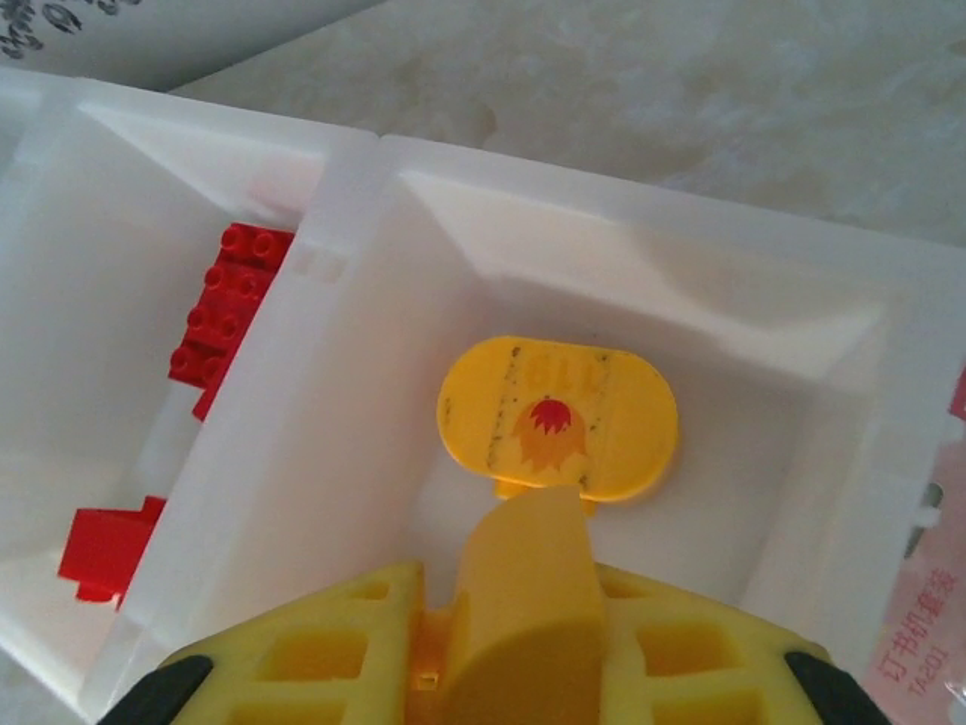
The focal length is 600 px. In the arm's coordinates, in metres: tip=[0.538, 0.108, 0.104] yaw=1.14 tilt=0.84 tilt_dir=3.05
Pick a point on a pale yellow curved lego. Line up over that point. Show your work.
Pale yellow curved lego: at (529, 606)
Where the gripper would land: (588, 581)
Offset right in the image ≈ 0.015 m, ignoring height (the point only appears left of the landing spot because of the viewpoint)
Offset up in the image ≈ 0.000 m
Image right, in the arm's axes = (cos(yaw), sin(yaw)) = (cos(1.14), sin(1.14)) = (0.418, 0.909)
Image up, in the arm's axes = (-sin(yaw), cos(yaw)) = (-0.909, 0.418)
Move = offset right × image right + offset up × image up = 0.015 × (0.418, 0.909) + 0.000 × (-0.909, 0.418) = (0.006, 0.014) m
Goal = tip + move = (0.538, 0.108) + (0.006, 0.014) = (0.544, 0.122) m
Distance to move = √(0.006² + 0.014²) = 0.015 m
Lined up already (within 0.02 m)? 0.015 < 0.02, so yes
